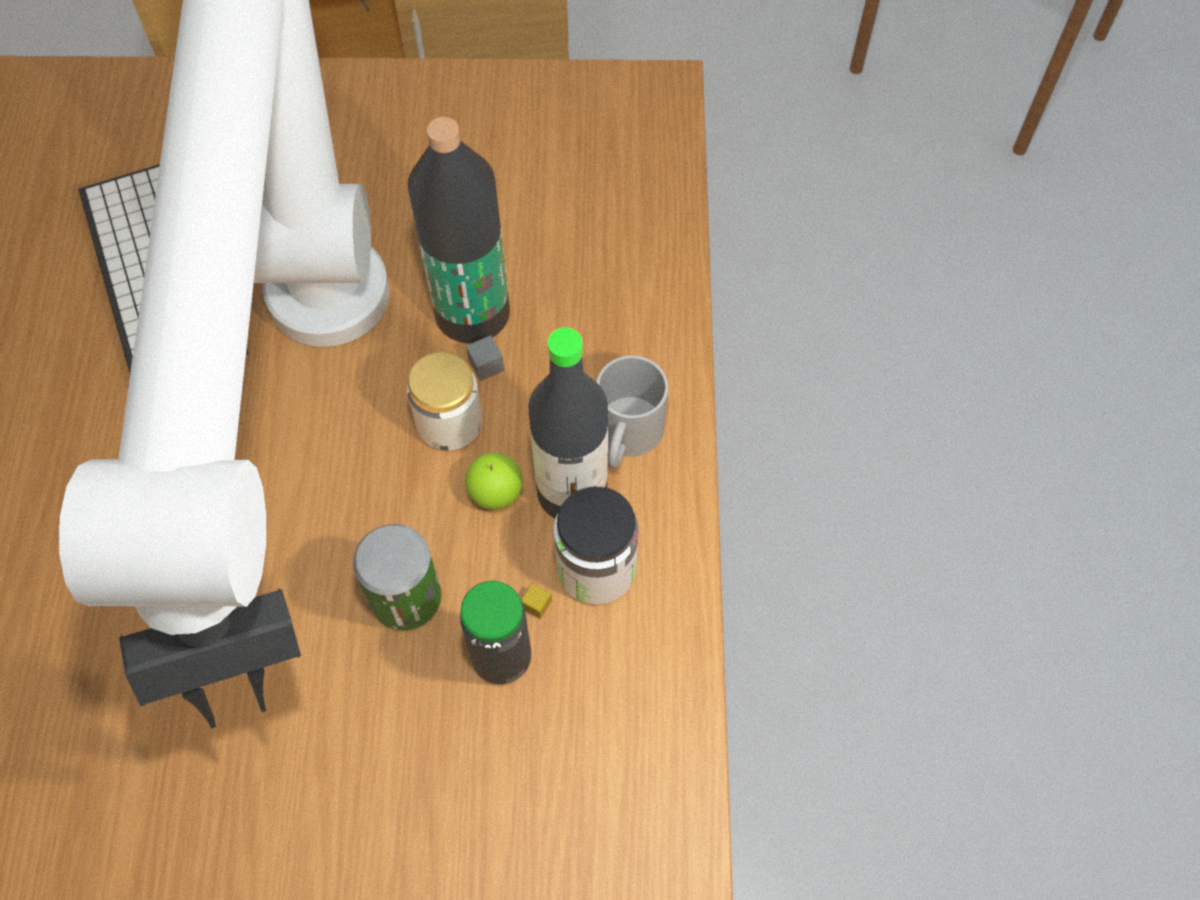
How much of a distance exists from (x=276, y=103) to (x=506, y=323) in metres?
0.369

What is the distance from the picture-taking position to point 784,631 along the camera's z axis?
2128 millimetres

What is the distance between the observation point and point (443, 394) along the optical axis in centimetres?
132.3

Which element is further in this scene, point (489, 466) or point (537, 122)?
point (537, 122)

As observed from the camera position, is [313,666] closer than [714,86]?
Yes

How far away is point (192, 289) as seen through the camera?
0.968 metres

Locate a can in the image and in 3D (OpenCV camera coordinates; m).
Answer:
(397,576), at (-0.193, 0.120, 1.218)

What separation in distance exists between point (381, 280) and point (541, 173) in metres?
0.258

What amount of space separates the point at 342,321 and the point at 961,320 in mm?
1375

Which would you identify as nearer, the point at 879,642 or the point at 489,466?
the point at 489,466

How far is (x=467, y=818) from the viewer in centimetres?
122.3

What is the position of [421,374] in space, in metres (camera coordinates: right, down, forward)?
(-0.186, -0.079, 1.334)

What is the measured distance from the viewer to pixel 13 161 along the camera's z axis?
1589mm

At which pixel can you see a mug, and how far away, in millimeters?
(634, 396), 1427 millimeters

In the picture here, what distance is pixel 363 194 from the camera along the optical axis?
4.579 ft

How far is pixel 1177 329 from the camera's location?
7.870 feet

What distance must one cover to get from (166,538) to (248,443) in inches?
20.80

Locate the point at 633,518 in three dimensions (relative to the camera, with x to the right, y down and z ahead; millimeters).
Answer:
(32, 66, 1231)

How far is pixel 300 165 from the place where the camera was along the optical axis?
1.285 metres
